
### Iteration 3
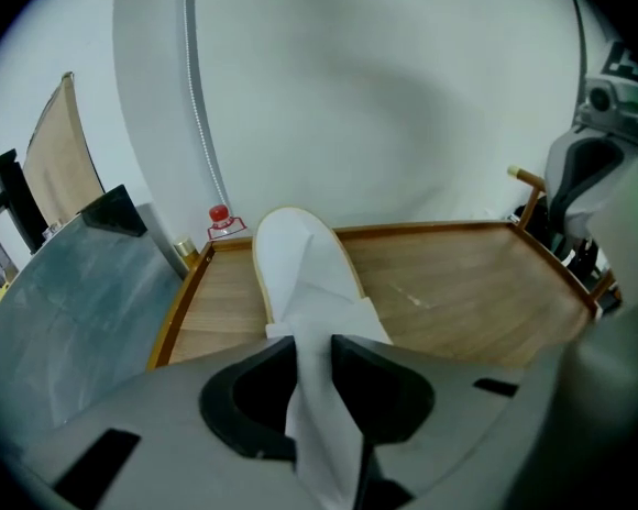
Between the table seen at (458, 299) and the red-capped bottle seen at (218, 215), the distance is 36.6 centimeters.
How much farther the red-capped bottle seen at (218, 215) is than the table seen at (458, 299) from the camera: 9.1 centimeters.
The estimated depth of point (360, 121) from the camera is 26.3 centimeters.

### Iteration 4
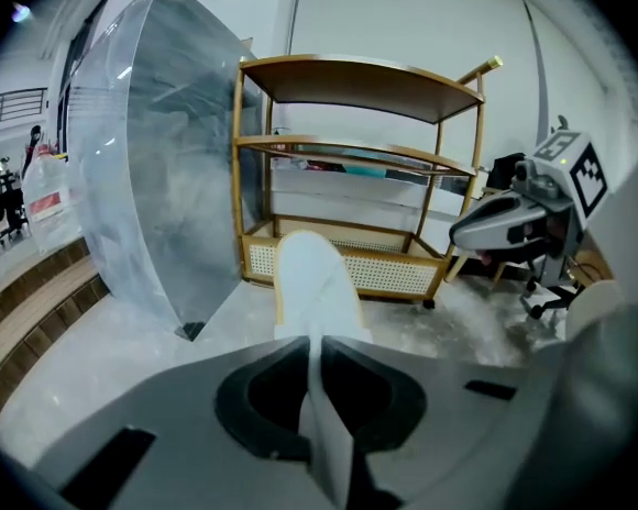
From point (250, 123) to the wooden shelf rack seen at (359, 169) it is 43.2 centimeters.
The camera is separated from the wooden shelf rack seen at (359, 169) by 59.7 centimeters.
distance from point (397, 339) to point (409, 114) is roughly 76.7 centimeters

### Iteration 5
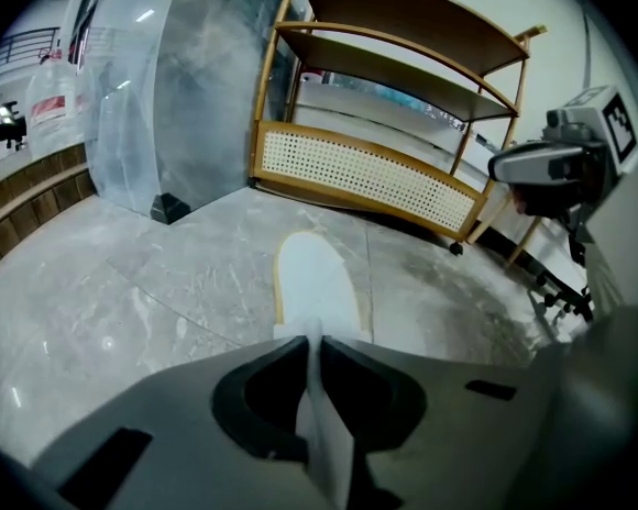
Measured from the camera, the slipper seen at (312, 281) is 16.4 centimeters away.
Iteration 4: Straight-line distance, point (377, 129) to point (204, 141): 73.0 centimeters.
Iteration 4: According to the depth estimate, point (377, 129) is 64.4 centimeters from the camera.
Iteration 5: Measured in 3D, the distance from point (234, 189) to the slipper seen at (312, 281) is 39.6 centimeters.
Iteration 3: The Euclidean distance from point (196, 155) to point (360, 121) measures 31.1 centimeters.
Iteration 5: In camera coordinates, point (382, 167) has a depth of 35.4 centimeters.
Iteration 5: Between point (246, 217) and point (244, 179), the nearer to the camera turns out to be point (246, 217).
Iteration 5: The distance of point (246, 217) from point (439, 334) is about 39.9 centimeters.
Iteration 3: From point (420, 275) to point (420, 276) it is 0.2 centimeters.
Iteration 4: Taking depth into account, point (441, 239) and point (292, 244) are 79.3 centimeters apart.
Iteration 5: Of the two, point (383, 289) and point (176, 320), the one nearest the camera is point (176, 320).
